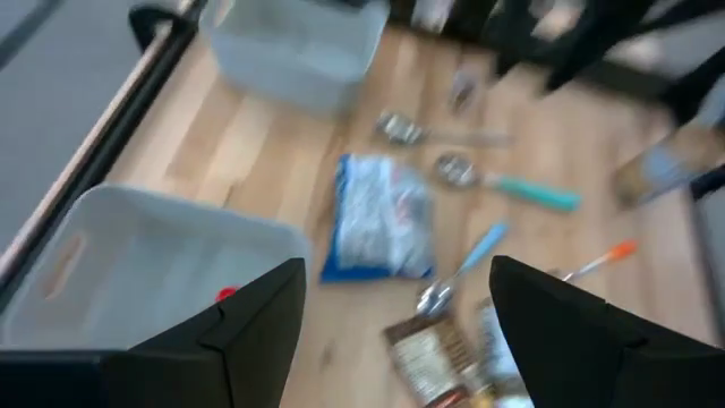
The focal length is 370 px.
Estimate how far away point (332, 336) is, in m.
0.363
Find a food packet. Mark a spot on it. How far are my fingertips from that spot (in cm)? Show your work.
Where the fingertips would meet: pixel (399, 271), depth ≈ 11.0 cm
Food packet: pixel (381, 245), depth ≈ 36.1 cm
Forward = object depth - fingertip depth = 36.1 - 11.0 = 25.1 cm
Right of the fingertips ≈ 0.5 cm
Down from the fingertips ≈ 1.8 cm
Distance = √(forward² + right² + down²) = √(25.1² + 0.5² + 1.8²) = 25.2 cm
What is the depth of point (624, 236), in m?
0.476
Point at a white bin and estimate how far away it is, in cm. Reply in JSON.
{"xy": [292, 45], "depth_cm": 51.8}
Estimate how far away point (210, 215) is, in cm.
32.1
